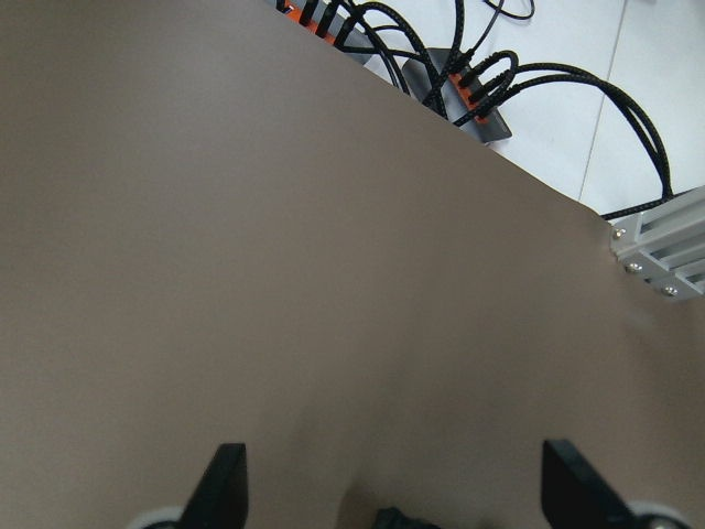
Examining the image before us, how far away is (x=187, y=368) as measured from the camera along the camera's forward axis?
0.234 metres

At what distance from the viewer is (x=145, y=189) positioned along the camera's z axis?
0.837ft

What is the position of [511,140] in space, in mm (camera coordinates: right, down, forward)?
(144, -115, 465)

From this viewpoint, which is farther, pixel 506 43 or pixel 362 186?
pixel 506 43

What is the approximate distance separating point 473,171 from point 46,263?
9.78 inches

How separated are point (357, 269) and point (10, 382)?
168 millimetres

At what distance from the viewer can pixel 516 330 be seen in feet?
1.021

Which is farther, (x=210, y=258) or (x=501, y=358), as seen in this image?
(x=501, y=358)

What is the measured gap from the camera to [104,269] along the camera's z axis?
9.29 inches

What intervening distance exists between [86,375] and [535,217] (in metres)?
0.280

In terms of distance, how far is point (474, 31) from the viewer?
1.606 feet

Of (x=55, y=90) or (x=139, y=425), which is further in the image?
(x=55, y=90)

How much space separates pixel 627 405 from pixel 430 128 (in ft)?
0.709

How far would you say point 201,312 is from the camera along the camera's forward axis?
0.805 feet

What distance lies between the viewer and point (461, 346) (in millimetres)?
293

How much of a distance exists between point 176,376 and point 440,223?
175mm

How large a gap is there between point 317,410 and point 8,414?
12.9cm

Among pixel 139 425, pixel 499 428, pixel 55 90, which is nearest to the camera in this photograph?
pixel 139 425

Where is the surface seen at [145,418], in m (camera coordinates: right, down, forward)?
(-0.089, 0.065, 0.221)

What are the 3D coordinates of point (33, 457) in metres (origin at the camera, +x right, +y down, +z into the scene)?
(-0.125, 0.075, 0.200)

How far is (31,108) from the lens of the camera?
246 mm

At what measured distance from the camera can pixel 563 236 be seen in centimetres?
34.8

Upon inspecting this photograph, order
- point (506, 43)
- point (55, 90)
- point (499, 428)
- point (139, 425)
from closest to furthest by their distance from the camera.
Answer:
point (139, 425) < point (55, 90) < point (499, 428) < point (506, 43)
